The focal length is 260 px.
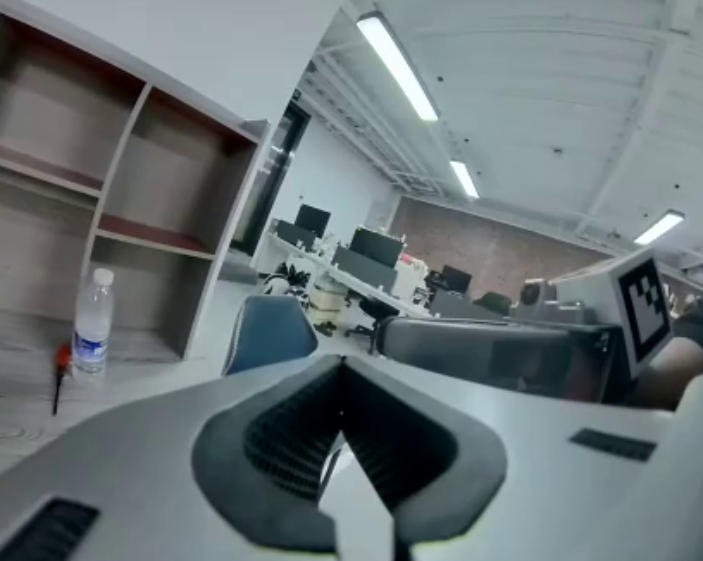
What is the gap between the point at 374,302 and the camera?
2.99m

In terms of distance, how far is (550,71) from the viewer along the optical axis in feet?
4.16

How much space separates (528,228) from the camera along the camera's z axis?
392.2 centimetres

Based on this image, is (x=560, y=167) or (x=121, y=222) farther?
(x=560, y=167)

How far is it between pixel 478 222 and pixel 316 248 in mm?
3045

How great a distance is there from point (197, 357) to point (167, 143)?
0.52 metres

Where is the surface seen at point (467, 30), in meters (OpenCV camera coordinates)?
(0.871, -1.744, 1.247)

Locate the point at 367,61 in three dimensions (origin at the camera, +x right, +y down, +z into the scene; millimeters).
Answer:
(180, -2093, 1951)

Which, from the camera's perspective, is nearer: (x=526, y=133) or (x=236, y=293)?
(x=526, y=133)

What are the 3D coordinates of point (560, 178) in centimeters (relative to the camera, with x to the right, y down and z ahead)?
(264.4, -117.6, 259.0)

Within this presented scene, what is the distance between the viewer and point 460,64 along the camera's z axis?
1.63 m

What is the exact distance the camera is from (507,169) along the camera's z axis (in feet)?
9.95

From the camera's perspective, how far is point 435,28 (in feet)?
4.30

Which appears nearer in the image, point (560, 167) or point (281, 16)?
point (281, 16)

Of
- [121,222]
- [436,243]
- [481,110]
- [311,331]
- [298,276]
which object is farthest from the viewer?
[436,243]

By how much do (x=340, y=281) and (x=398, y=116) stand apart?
2.17 metres

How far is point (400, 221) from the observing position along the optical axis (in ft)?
16.40

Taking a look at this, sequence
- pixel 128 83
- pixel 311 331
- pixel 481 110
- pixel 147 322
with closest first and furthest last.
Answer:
pixel 128 83 → pixel 147 322 → pixel 311 331 → pixel 481 110

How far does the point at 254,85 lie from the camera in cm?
51.0

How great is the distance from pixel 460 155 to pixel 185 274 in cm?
373.5

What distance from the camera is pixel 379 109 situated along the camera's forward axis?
2740mm

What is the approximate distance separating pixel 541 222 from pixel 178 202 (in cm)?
495.8

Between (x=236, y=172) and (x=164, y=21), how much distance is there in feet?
1.25
